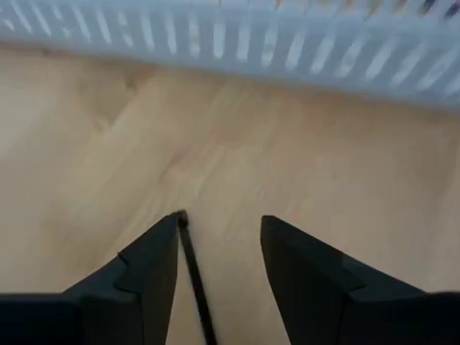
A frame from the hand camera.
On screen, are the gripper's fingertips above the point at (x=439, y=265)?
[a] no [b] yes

[b] yes

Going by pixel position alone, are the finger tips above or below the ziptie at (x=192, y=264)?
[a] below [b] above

[b] above

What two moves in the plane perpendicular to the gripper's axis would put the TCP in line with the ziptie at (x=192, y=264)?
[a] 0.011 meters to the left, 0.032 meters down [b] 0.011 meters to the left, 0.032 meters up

[a] 0.011 meters to the left, 0.032 meters down

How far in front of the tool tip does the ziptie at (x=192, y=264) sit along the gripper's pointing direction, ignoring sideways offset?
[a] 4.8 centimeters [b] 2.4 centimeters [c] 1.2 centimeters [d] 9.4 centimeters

[b] 2.4 centimeters

